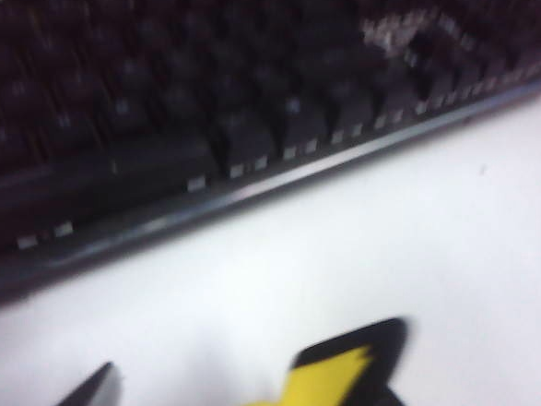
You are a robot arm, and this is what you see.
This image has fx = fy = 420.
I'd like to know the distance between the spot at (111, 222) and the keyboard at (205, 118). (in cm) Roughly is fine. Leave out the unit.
5

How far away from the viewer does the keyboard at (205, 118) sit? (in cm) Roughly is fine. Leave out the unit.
15

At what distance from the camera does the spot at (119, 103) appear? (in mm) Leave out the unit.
141

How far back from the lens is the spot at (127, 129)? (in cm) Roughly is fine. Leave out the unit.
14

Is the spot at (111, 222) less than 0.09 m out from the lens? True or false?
False.

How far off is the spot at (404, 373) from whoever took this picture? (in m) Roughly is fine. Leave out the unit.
0.14

